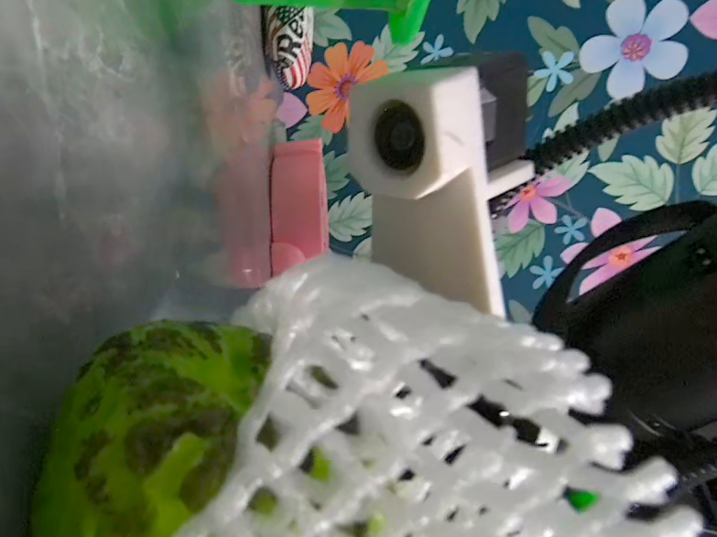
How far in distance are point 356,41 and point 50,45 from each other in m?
0.643

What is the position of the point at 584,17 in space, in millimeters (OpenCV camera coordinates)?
(210, -232, 745)

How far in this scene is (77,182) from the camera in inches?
5.54

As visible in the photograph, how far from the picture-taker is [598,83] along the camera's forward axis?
0.752 metres

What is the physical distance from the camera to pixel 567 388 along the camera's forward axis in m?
0.118

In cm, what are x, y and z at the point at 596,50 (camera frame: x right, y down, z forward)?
(22.3, -20.1, 74.8)

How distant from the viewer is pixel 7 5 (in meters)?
0.114

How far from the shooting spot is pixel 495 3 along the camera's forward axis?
74.3cm

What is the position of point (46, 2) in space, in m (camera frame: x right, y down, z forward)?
(-0.070, -0.057, 0.131)

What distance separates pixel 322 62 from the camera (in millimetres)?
750

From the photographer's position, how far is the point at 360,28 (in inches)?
29.28

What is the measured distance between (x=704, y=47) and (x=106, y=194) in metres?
0.724

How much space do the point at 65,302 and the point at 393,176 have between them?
0.104 m

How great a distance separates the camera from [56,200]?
0.129 m

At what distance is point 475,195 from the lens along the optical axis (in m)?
0.197
